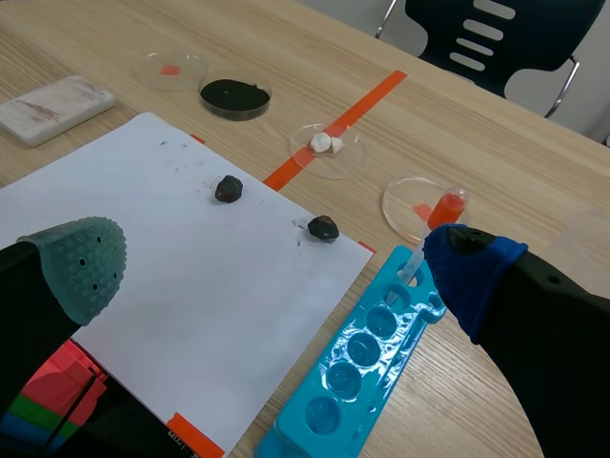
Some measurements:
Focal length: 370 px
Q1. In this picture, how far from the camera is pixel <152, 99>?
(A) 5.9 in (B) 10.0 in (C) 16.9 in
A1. (C) 16.9 in

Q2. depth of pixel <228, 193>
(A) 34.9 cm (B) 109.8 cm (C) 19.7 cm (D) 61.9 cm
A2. (A) 34.9 cm

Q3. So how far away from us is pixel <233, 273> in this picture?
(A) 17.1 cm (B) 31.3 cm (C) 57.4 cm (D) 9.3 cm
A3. (B) 31.3 cm

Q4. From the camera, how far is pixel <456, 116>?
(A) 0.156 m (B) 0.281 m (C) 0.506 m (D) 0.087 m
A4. (C) 0.506 m

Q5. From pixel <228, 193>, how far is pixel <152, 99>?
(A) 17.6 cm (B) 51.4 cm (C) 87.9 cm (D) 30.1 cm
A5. (A) 17.6 cm

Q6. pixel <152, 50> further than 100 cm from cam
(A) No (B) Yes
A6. (A) No

